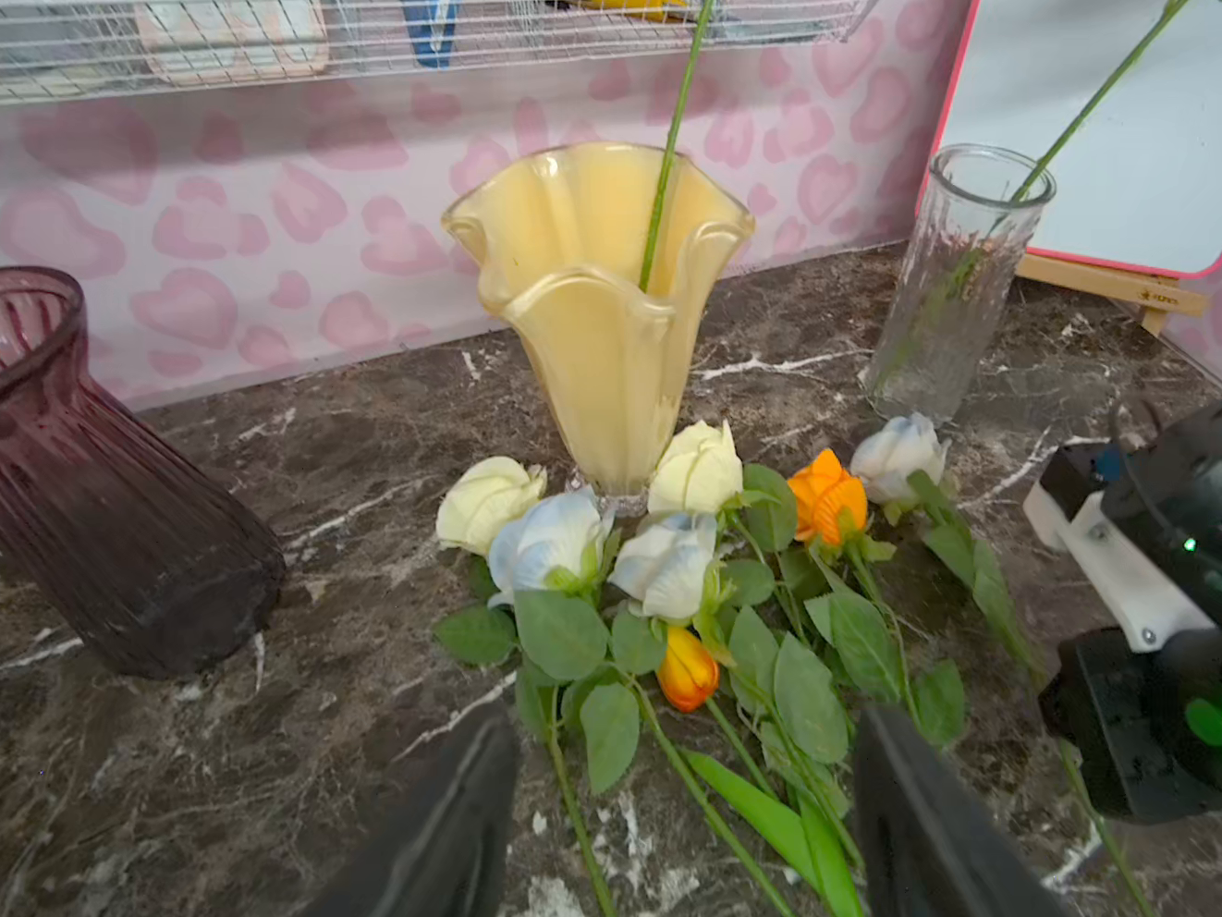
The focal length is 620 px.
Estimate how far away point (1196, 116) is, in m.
0.51
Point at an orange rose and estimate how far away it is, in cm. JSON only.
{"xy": [825, 490], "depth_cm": 41.1}
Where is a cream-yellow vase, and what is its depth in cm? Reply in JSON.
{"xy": [554, 225], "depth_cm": 34.4}
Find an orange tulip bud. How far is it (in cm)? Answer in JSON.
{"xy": [690, 667], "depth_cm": 35.3}
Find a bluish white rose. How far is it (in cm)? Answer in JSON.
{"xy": [548, 548], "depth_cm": 36.6}
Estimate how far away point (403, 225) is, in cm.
53.4
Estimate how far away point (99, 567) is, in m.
0.31
